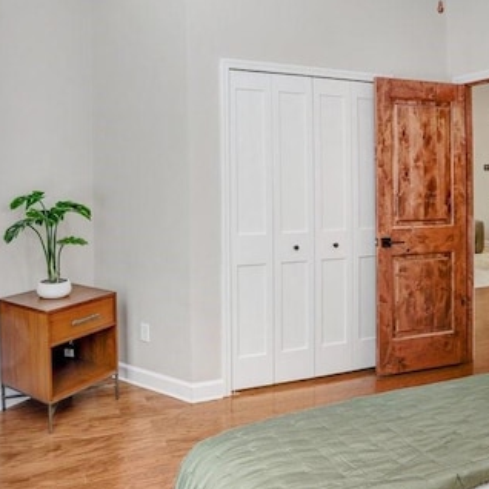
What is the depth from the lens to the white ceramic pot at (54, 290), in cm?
283.2
